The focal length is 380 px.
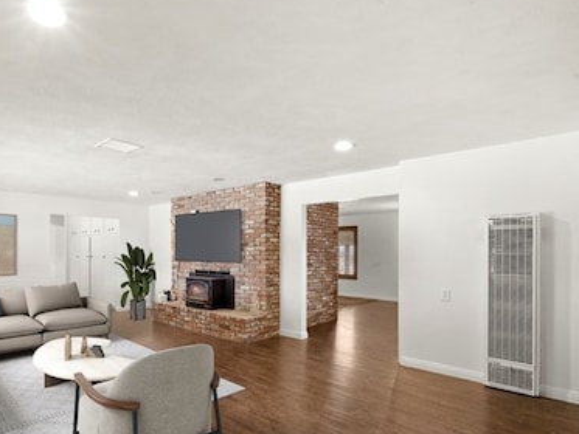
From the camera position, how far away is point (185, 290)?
6.94 m

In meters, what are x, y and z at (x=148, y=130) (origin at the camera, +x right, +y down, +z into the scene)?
(-1.30, -0.77, 3.31)

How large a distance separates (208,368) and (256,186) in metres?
4.27

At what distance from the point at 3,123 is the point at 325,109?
2.66m

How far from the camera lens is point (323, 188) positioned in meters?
5.90

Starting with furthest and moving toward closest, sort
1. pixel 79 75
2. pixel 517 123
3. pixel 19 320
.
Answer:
pixel 19 320 > pixel 517 123 > pixel 79 75

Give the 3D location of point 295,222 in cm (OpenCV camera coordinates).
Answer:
(3, 11, 622)

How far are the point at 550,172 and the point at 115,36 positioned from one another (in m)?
4.00

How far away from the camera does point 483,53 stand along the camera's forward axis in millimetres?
2401

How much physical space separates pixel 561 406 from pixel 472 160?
2.45 metres

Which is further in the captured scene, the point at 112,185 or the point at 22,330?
the point at 112,185

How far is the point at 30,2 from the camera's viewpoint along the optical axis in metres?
1.53

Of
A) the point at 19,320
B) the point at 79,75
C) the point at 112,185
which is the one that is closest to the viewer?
the point at 79,75

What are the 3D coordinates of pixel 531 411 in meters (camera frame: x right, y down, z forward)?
(2.03, 1.71, 3.63)

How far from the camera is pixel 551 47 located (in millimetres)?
2400

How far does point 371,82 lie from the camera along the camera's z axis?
8.74 ft

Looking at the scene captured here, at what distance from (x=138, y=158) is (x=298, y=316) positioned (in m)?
3.48

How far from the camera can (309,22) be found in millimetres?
1926

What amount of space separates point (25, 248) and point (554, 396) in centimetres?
770

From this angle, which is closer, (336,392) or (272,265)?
(336,392)

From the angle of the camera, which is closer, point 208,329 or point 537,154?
point 537,154

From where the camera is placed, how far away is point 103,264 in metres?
7.89

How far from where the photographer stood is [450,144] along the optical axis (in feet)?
14.1
